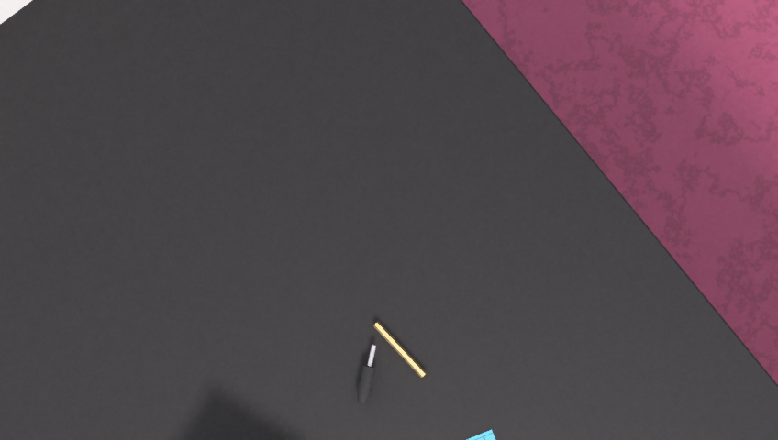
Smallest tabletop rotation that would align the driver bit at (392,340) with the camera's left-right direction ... 47°
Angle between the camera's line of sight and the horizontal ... 85°
